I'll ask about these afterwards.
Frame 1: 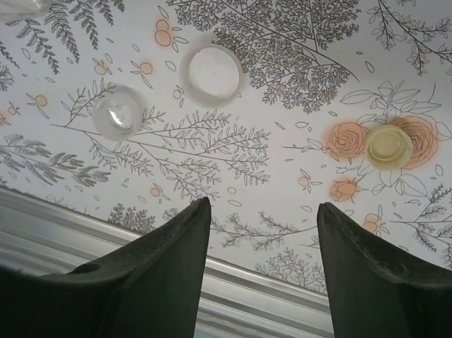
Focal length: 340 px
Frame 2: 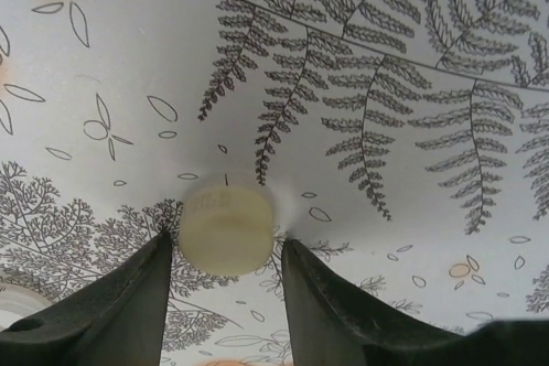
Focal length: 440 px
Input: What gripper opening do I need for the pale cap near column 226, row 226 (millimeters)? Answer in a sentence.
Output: It measures about 29 millimeters.
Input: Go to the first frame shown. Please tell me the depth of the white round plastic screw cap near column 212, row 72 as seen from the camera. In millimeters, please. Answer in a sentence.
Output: The camera is 222 millimeters from the white round plastic screw cap near column 212, row 72.
